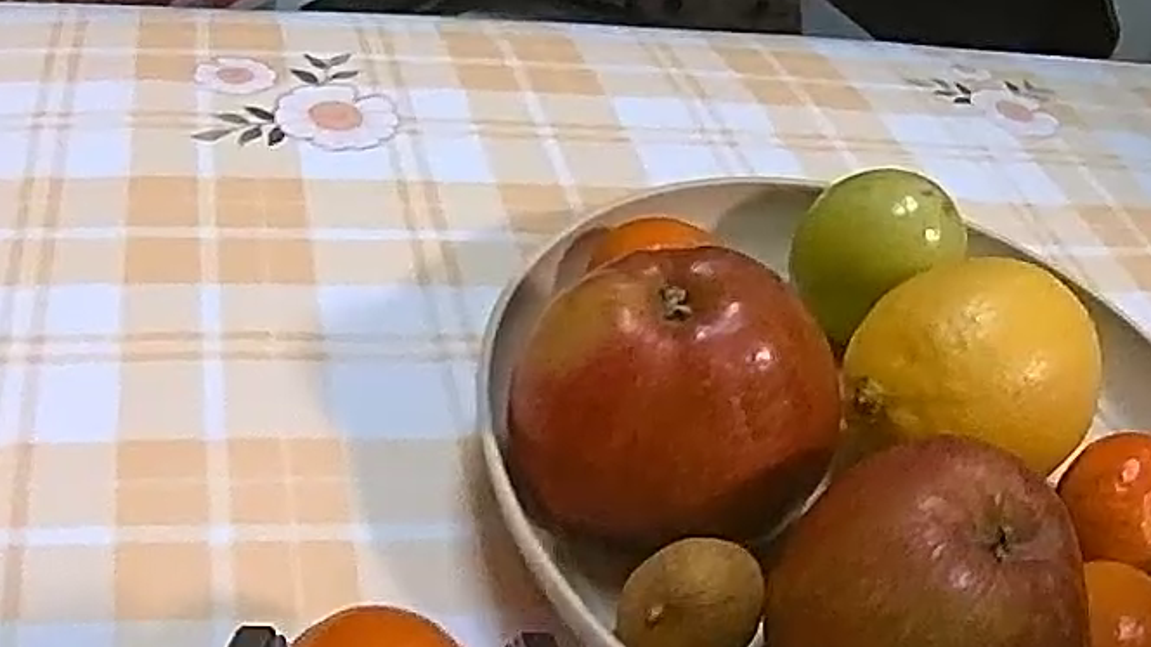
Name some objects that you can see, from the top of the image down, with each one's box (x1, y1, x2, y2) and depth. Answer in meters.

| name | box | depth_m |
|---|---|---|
| green lime | [789, 168, 967, 349] | 0.299 |
| orange fruit | [582, 215, 718, 272] | 0.300 |
| yellow fruit | [842, 257, 1101, 477] | 0.250 |

